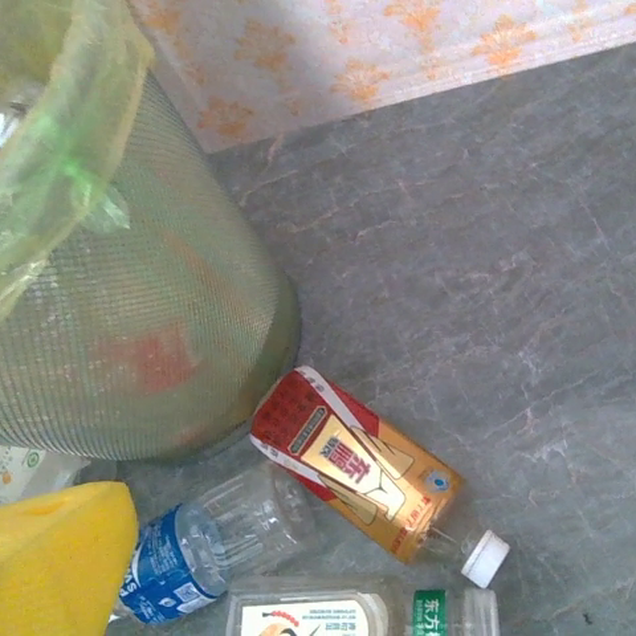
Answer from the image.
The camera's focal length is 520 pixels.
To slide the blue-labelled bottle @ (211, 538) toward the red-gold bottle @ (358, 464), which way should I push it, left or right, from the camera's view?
Right
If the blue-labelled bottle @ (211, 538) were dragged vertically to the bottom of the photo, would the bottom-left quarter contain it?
Yes
